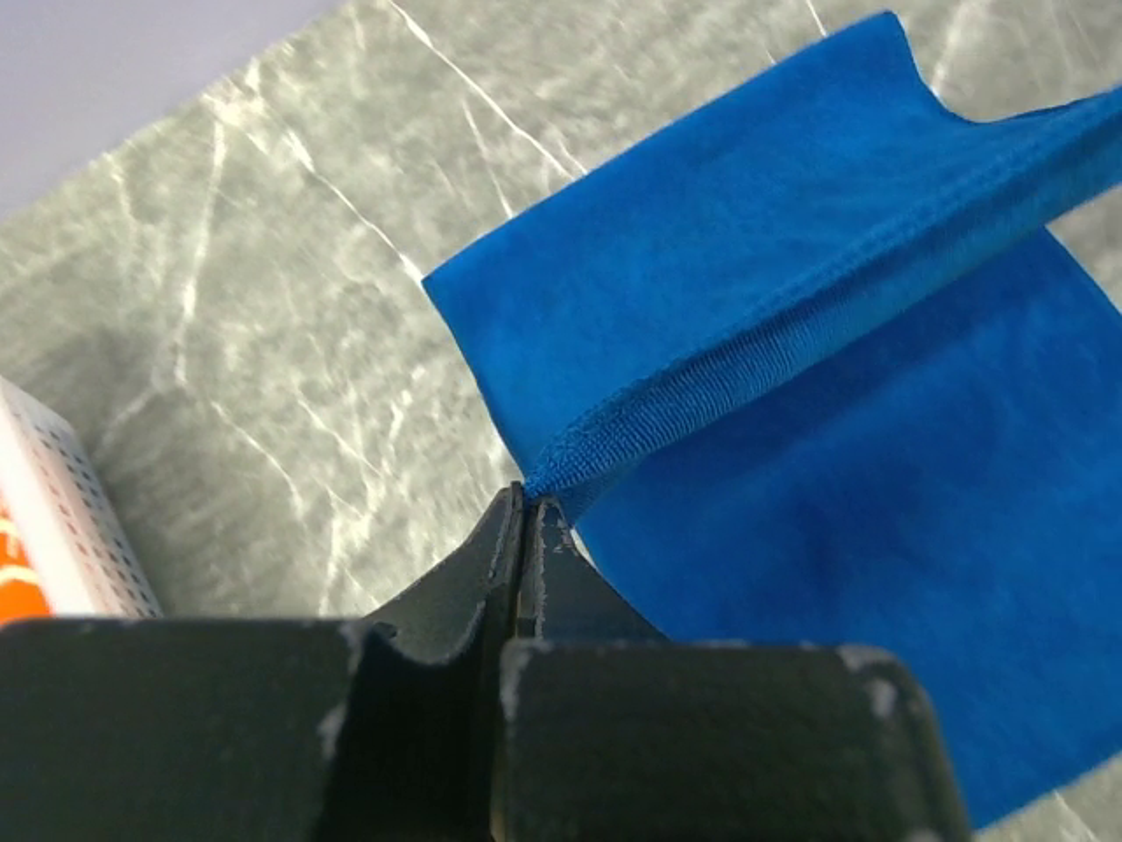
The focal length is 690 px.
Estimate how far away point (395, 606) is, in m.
0.085
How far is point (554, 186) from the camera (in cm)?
37.7
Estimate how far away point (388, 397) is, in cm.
36.5
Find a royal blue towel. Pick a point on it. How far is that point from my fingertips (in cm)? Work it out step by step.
Where the fingertips would meet: at (531, 507), depth ≈ 14.9 cm
Royal blue towel: at (793, 349), depth ≈ 16.4 cm
Forward = object depth - fingertip depth = 16.4 - 14.9 = 1.5 cm
Right of the fingertips ≈ 6.2 cm
Down from the fingertips ≈ -3.6 cm
Total distance = √(forward² + right² + down²) = √(1.5² + 6.2² + (-3.6)²) = 7.3 cm
